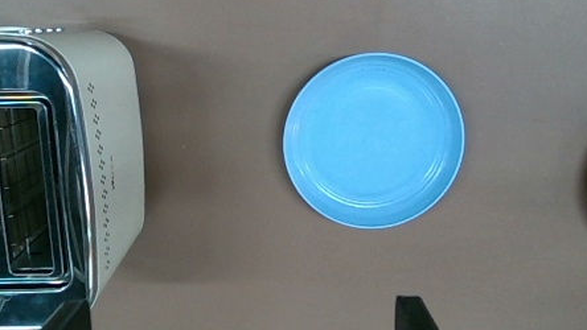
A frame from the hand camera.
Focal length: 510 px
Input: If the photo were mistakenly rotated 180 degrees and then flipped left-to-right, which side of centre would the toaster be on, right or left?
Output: left
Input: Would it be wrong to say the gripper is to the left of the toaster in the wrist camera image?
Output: yes
